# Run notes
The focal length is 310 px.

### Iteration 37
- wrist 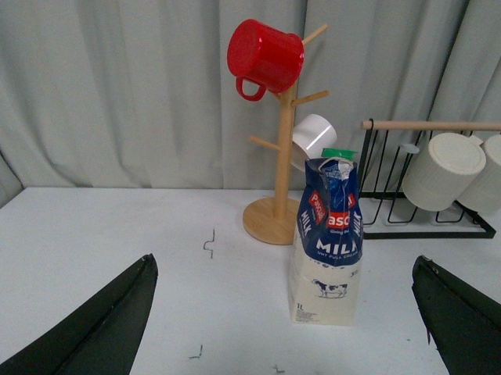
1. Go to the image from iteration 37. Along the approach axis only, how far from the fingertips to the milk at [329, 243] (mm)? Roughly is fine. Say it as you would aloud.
one hundred fifty-three millimetres

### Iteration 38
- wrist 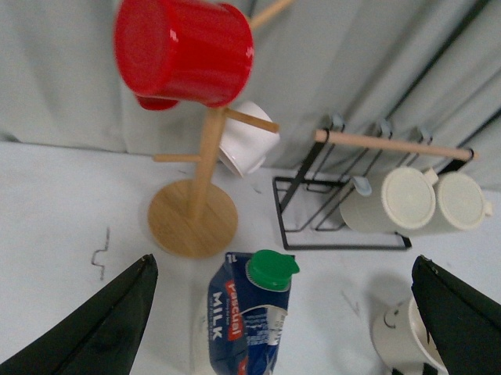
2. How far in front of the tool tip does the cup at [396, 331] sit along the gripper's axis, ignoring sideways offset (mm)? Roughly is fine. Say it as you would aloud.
one hundred fifty-nine millimetres
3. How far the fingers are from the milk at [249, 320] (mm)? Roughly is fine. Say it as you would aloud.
one hundred ten millimetres
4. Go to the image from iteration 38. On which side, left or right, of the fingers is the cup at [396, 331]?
right
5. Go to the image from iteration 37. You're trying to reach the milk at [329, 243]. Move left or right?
right
